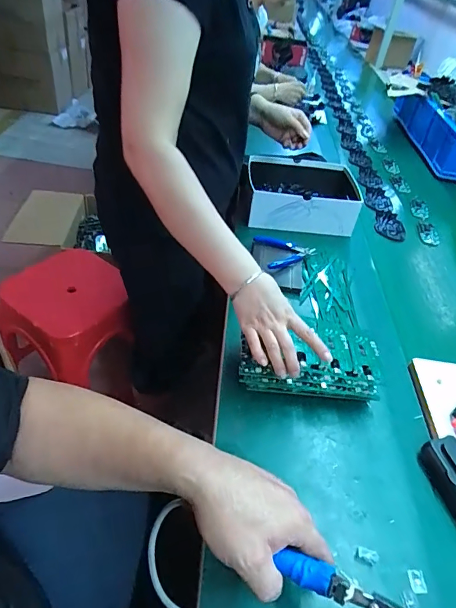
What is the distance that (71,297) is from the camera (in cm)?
112.3

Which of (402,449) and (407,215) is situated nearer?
(402,449)

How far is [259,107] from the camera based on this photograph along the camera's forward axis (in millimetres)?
851

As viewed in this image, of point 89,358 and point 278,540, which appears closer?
point 278,540

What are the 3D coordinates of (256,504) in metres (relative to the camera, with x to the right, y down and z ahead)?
(0.024, 0.170, 0.352)

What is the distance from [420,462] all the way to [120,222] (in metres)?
0.78

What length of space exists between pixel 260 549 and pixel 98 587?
314 millimetres

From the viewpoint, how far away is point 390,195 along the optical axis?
45.19 inches

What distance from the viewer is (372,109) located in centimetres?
236.0

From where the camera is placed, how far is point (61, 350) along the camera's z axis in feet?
3.31

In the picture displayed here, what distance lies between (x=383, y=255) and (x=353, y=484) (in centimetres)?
56.0

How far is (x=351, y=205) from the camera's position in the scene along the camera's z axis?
35.81 inches

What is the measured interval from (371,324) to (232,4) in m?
0.54

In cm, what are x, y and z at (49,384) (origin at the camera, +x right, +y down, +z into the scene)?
(-18.7, 8.5, 43.6)

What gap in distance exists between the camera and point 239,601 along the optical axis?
1.334ft

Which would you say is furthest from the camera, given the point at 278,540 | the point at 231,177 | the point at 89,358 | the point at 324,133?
the point at 324,133

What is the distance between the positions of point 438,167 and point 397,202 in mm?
277

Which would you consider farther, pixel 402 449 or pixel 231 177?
pixel 231 177

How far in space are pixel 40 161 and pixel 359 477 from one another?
105.32 inches

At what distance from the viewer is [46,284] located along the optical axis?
1134 millimetres

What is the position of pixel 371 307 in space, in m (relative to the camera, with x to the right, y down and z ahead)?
(0.270, 0.006, 0.780)

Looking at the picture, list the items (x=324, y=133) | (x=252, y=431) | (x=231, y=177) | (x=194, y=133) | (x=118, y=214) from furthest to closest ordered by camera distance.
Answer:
(x=324, y=133) > (x=118, y=214) > (x=231, y=177) > (x=194, y=133) > (x=252, y=431)

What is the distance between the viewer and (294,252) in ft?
2.77
